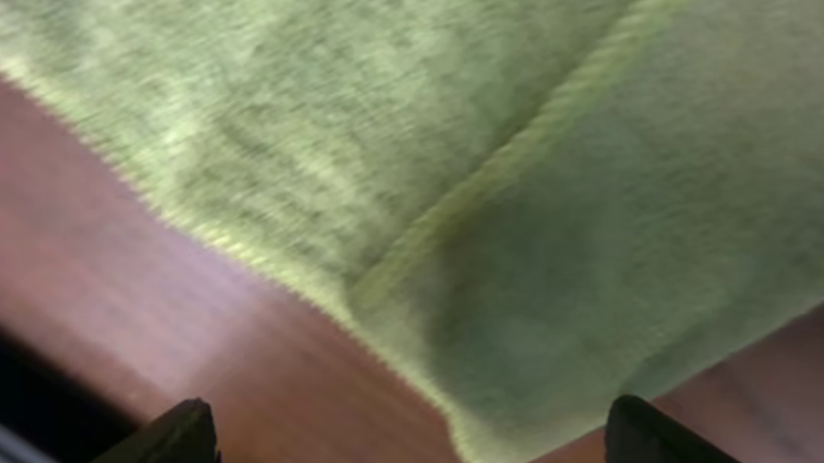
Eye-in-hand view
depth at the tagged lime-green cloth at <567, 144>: 0.095m.
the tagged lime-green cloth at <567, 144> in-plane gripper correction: Right by 0.028m; up by 0.046m.
